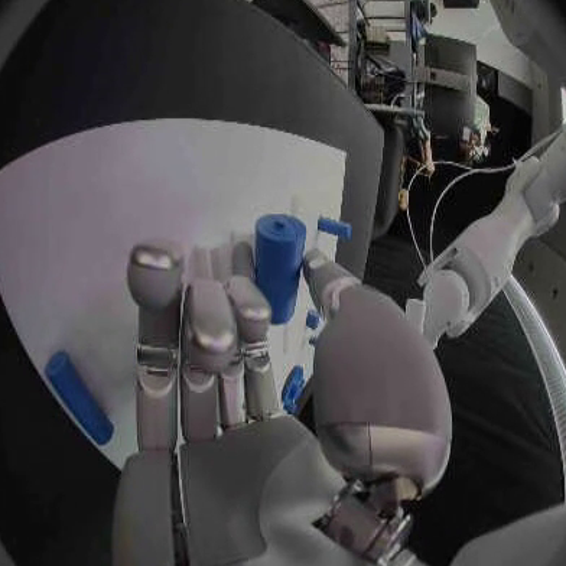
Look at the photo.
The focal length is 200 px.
- Estimate the camera's range to point (202, 159).
- 0.103 meters
- How far is point (241, 181) located from point (241, 236)?
- 0.033 meters
- Can you measure point (150, 202) to point (199, 171)?
- 0.033 meters
- What's the straight distance from point (202, 159) over to point (212, 240)?
- 0.043 meters
- Estimate depth: point (150, 202).
- 0.085 meters
- Is point (241, 236) farther from the camera than point (212, 240)? Reply YES or NO.
- YES
